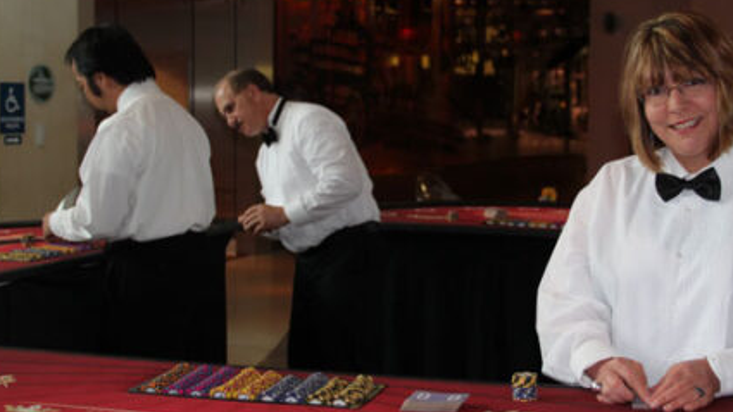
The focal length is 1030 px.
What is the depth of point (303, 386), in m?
1.897
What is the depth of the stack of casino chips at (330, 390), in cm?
186.5
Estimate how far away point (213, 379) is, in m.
1.956
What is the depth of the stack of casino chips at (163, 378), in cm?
197.1
